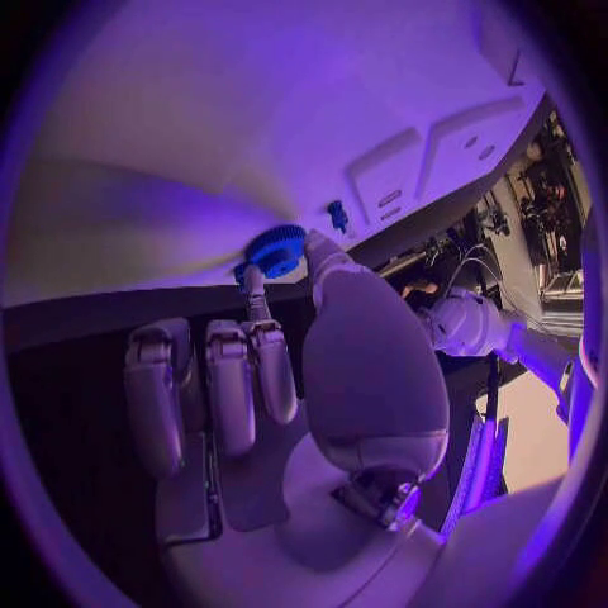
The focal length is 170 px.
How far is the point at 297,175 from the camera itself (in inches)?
3.42

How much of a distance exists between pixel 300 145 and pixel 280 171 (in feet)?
0.056

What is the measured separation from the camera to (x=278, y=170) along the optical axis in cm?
7.8

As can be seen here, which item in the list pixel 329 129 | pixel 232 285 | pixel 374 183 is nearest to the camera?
pixel 329 129

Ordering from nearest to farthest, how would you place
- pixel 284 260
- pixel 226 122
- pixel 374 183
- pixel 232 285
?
pixel 226 122, pixel 374 183, pixel 284 260, pixel 232 285

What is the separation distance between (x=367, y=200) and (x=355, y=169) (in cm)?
3.9

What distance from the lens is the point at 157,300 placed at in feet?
0.502

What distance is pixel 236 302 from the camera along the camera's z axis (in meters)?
0.295

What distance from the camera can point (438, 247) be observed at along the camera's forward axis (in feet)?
3.178

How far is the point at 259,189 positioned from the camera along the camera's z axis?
0.086 m

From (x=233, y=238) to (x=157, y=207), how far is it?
61 millimetres

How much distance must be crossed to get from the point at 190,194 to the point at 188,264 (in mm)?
66

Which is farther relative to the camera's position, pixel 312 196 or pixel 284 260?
pixel 284 260

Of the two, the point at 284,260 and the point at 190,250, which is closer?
the point at 190,250

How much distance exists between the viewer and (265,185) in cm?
8.5

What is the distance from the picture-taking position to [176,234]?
0.276 feet

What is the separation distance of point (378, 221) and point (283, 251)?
0.374 ft

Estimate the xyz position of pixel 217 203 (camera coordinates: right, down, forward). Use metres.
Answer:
(-0.046, -0.044, 0.081)

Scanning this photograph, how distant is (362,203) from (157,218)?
0.146 m

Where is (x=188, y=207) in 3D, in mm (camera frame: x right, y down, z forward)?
(-59, -41, 72)

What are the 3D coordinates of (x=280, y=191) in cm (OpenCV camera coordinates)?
(-1.2, -5.5, 9.5)

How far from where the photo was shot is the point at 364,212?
6.35 inches

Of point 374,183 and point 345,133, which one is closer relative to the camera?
point 345,133
